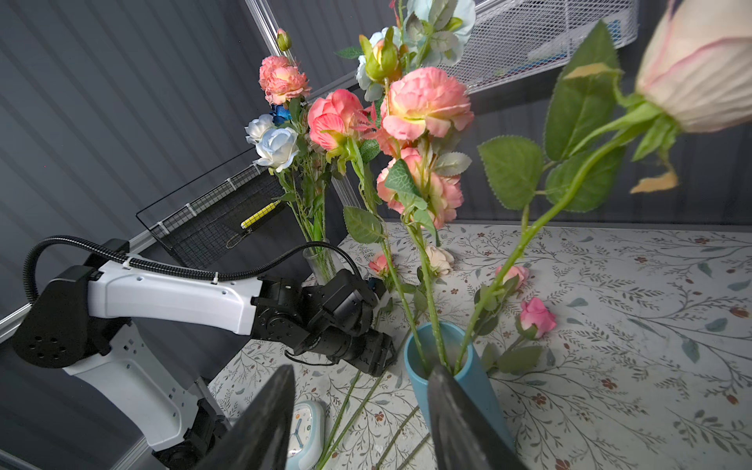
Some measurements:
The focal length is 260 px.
(1) Would the flower @ column 278, row 149 need a longer hook than the blue vase @ column 474, row 380 to pull it in to the camera?
(a) no
(b) yes
Solution: b
(2) If a ripple spread out evenly in all directions from the camera, which object would it pass first, the blue vase @ column 474, row 380 or the flower @ column 278, row 149?
(a) the flower
(b) the blue vase
Solution: b
(3) Seen from the camera, which direction should I sweep my arm to get from the bright pink rose @ column 429, row 102 over to the flower @ column 278, row 149: right or left?
(a) right
(b) left
Solution: b
(4) Does a push to the right in the image carry the blue vase @ column 474, row 380 toward or away from the flower @ column 278, row 149?
(a) toward
(b) away from
Solution: b
(5) For the blue vase @ column 474, row 380 to switch to the other side of the gripper, must it move left or right in the camera's view?
(a) right
(b) left
Solution: b
(6) A scan reads the image's pixels row by row starting from the bottom. Which does it reach first, the flower @ column 278, row 149 or the blue vase @ column 474, row 380?
(a) the blue vase
(b) the flower
Solution: a
